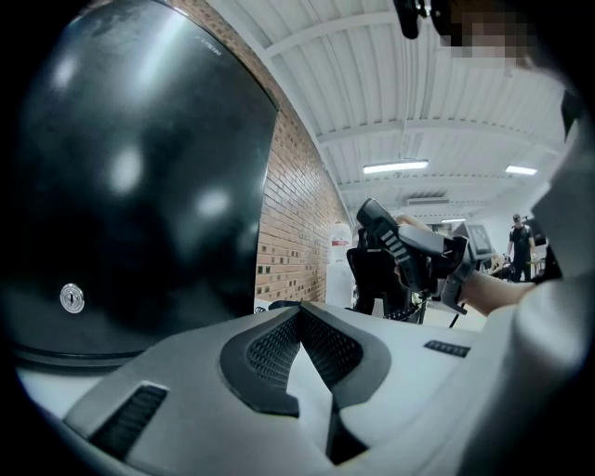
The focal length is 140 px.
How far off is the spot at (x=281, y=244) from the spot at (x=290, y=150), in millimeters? Roughly 823 mm in a straight line.
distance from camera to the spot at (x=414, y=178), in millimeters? About 2609 mm from the camera.
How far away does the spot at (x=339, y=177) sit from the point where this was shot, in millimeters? The camera is 2958 mm from the spot at (x=339, y=177).
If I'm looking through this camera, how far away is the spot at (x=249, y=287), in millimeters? 186 mm, roughly.
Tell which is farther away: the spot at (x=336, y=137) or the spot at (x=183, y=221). That would be the spot at (x=336, y=137).
